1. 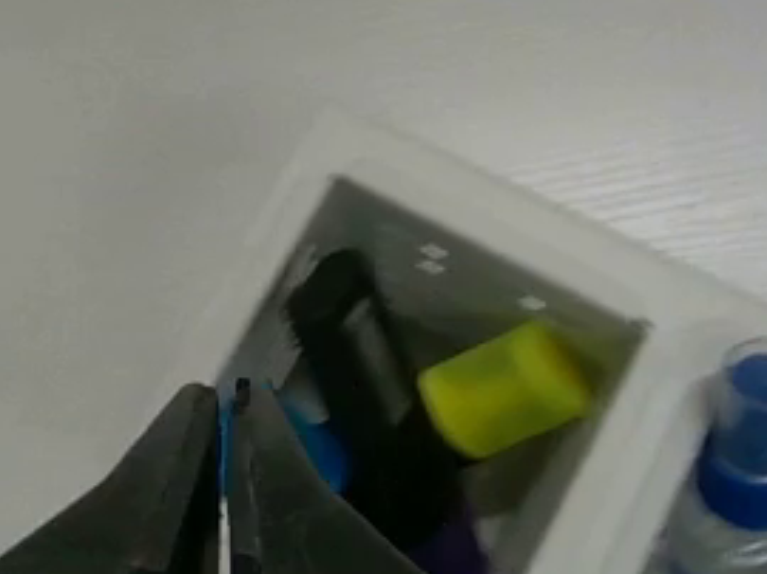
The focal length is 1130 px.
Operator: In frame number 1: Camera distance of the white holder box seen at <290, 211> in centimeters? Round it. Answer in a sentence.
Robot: The camera is separated from the white holder box seen at <290, 211> by 25cm.
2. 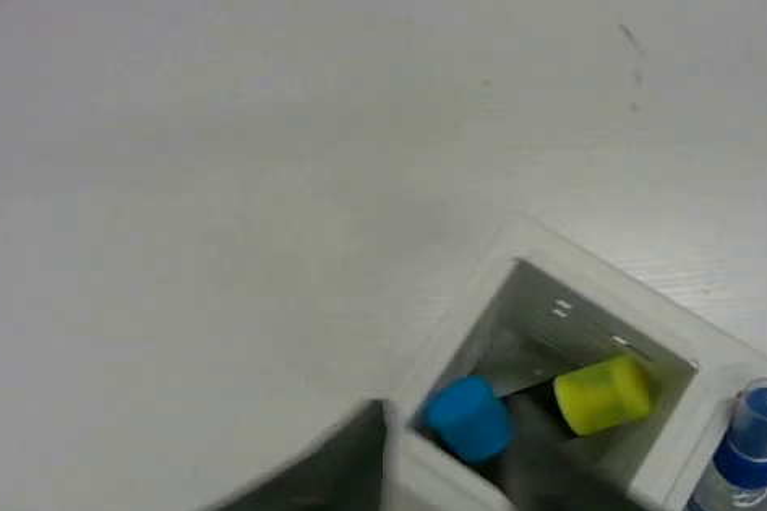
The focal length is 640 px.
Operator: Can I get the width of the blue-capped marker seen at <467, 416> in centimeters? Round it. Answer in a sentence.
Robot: To grasp the blue-capped marker seen at <467, 416>, the gripper must open about 3cm.
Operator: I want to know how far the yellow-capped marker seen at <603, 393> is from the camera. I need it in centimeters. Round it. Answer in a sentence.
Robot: Relative to the camera, the yellow-capped marker seen at <603, 393> sits at a depth of 25cm.
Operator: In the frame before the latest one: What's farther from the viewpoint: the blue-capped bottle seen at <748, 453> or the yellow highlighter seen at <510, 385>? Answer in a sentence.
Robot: Measured from the camera, the farther of the blue-capped bottle seen at <748, 453> and the yellow highlighter seen at <510, 385> is the yellow highlighter.
